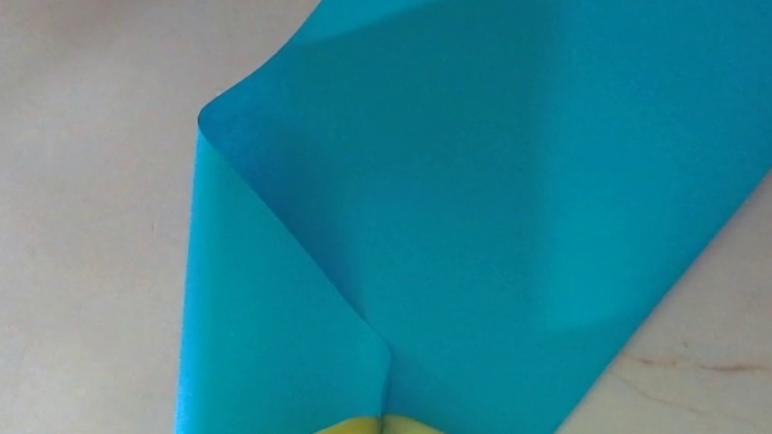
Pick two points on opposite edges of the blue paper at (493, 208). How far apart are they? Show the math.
True span: about 10.7 cm
Edges: (193, 208), (735, 208)
Span in the image = 735 - 193 = 542 px
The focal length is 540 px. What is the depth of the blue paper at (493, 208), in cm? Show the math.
Distance from the camera = focal length * true span / span in the image = 540 * 10.7 / 542 = 10.7 cm
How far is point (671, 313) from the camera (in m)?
0.084
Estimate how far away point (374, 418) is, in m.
0.091
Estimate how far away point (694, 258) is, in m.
0.084
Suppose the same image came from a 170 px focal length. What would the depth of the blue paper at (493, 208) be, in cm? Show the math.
Distance from the camera = focal length * true span / span in the image = 170 * 10.7 / 542 = 3.4 cm
